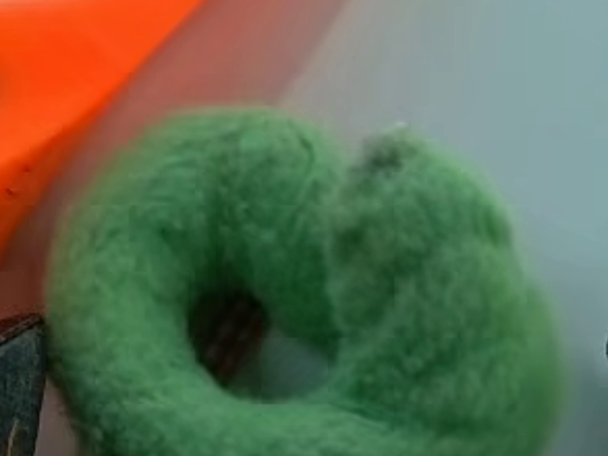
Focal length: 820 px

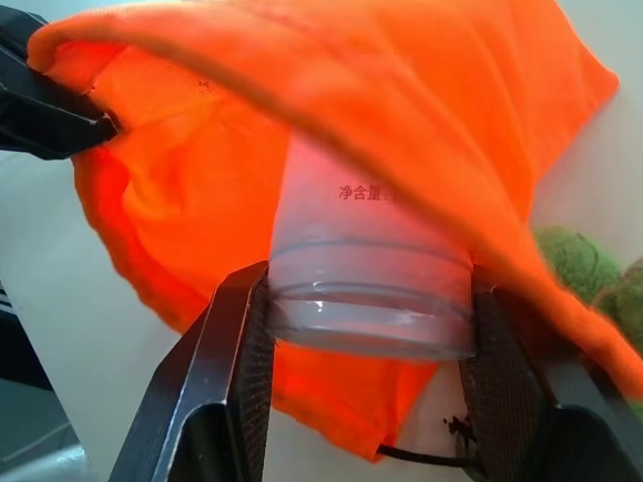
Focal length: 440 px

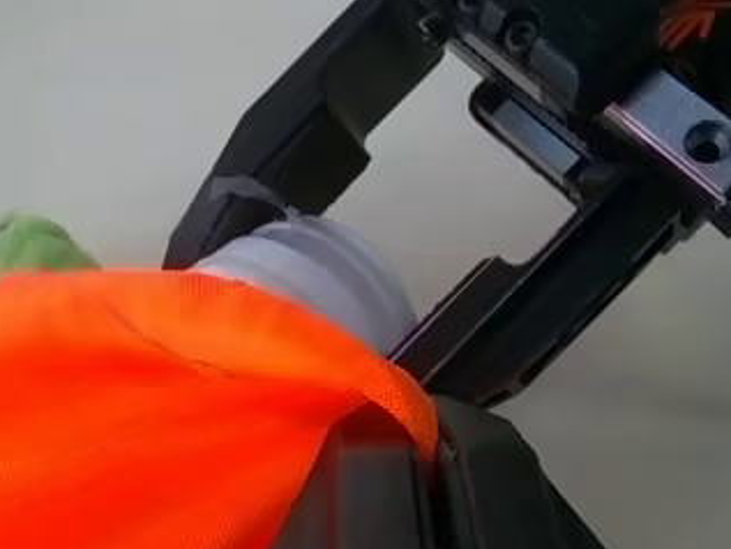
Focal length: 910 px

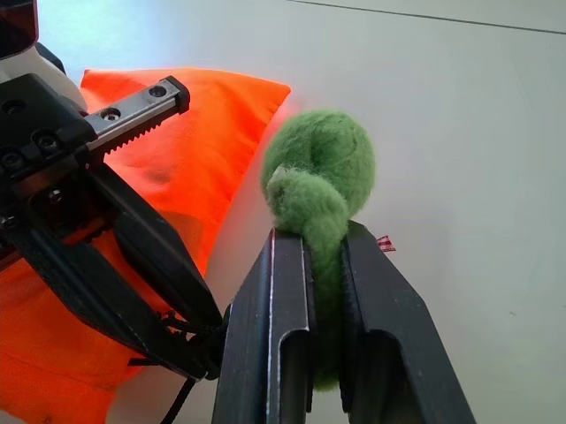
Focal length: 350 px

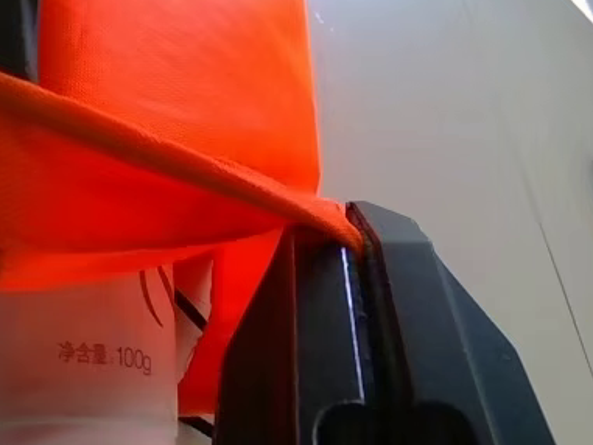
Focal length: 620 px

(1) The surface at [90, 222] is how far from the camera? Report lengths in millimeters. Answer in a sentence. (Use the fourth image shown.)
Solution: The depth is 130 mm.
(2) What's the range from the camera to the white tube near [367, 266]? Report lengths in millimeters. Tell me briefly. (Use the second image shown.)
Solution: 78 mm or so.
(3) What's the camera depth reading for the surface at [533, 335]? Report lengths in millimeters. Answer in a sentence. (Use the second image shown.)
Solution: That's 67 mm.
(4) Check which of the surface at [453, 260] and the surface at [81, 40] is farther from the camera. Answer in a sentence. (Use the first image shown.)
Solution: The surface at [81, 40] is deeper.
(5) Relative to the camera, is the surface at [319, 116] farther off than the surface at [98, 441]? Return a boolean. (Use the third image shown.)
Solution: true
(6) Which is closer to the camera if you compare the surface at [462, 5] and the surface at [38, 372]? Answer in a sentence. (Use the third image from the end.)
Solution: The surface at [38, 372] is nearer the lens.
